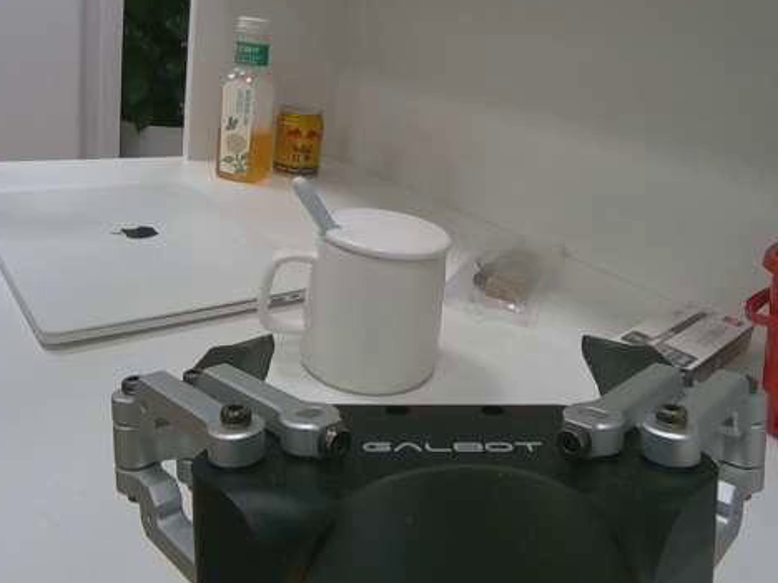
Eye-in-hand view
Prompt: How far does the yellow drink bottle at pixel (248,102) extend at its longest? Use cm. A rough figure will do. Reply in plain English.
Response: About 20 centimetres.

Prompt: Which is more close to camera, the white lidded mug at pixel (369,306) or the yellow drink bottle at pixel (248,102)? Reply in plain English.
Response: The white lidded mug is nearer.

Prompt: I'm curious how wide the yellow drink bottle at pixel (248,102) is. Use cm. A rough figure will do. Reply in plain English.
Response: 7 centimetres

